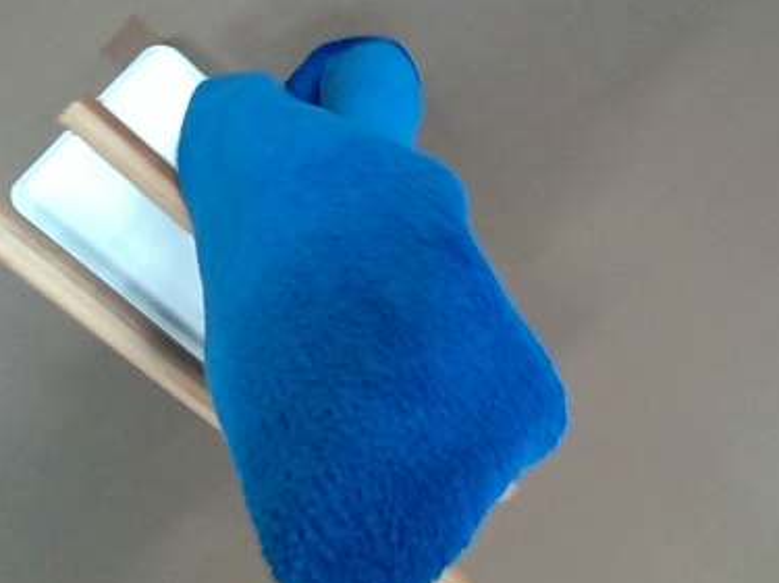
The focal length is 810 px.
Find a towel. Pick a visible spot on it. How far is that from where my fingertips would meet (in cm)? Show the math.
Where the fingertips would meet: at (383, 559), depth ≈ 16.4 cm
Towel: at (389, 393), depth ≈ 13.4 cm
Ahead = object depth − fingertip depth = 13.4 − 16.4 = -3.0 cm
Right of the fingertips ≈ 0.3 cm
Down from the fingertips ≈ -3.9 cm
Distance = √(ahead² + right² + down²) = √((-3.0)² + 0.3² + (-3.9)²) = 4.9 cm
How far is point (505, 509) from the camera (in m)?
0.481
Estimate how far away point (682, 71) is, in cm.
43.0
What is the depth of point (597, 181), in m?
0.437
